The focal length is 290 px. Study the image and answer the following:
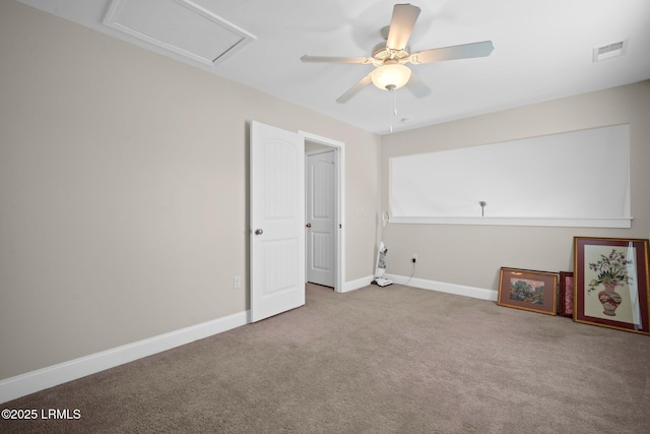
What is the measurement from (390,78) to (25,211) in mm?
2588

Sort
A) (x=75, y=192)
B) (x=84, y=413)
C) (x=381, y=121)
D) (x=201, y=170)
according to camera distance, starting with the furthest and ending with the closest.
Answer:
1. (x=381, y=121)
2. (x=201, y=170)
3. (x=75, y=192)
4. (x=84, y=413)

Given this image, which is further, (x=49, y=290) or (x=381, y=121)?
(x=381, y=121)

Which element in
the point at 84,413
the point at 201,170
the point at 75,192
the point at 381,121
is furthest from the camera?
the point at 381,121

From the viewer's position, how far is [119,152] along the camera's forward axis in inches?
88.4

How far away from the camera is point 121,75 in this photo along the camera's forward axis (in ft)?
7.40

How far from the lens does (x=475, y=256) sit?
13.2 ft

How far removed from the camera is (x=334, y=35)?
7.18ft

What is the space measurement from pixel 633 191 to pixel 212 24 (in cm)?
427

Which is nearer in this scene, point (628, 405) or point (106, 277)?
point (628, 405)

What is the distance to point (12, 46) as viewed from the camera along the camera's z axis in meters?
1.83

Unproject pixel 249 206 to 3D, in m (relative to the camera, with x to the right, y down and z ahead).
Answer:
(-0.81, -0.11, 3.09)

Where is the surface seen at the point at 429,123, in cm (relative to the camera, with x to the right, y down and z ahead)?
(157, -141, 435)

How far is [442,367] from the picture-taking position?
218 centimetres

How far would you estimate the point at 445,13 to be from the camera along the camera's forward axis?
1.94 metres

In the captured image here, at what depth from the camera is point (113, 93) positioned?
222cm

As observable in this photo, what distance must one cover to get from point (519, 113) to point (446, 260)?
2.15 m

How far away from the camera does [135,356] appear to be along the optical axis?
2.30 m

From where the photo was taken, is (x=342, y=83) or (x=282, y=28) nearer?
(x=282, y=28)

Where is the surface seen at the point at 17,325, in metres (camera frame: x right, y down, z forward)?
(-1.94, 0.69, 1.83)

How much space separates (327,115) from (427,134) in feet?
5.25

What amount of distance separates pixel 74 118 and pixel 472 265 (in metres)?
4.53

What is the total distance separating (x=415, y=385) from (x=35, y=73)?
327cm
